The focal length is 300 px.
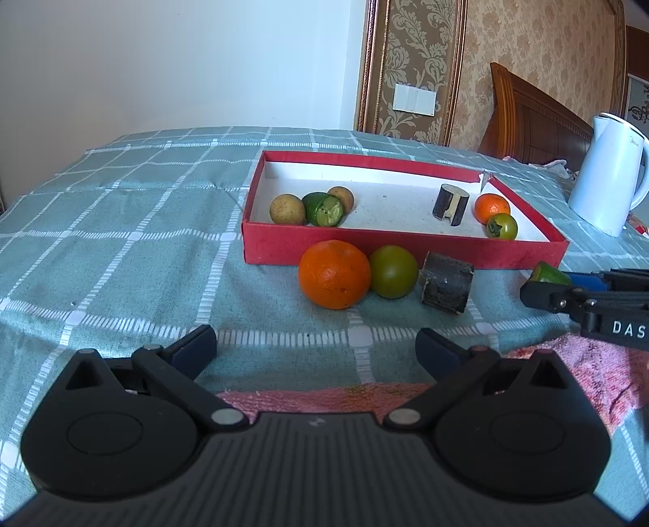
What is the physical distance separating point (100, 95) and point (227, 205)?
73.5cm

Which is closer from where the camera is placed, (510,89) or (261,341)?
(261,341)

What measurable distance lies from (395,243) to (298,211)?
0.083 meters

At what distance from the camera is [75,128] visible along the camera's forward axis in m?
0.616

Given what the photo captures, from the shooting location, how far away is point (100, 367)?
7.1cm

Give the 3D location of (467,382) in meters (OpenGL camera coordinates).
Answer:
(0.042, -0.035, -0.071)

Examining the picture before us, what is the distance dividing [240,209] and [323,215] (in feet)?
0.290

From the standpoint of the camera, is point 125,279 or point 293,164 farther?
point 293,164

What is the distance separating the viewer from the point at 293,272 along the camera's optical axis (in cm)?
21.0

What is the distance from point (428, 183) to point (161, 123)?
2.445 feet

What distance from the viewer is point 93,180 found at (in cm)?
33.3

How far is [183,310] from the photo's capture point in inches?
6.61

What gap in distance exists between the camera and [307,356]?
15.2 cm

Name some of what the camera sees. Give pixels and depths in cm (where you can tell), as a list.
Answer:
- white kettle (609,174)
- pink towel (325,399): 11.9 cm

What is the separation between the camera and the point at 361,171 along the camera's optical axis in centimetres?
36.2

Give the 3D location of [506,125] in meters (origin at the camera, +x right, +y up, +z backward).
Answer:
(0.753, 0.518, -0.940)

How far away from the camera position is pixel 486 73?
0.926 metres

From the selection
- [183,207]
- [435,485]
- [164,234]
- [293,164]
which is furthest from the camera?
[293,164]
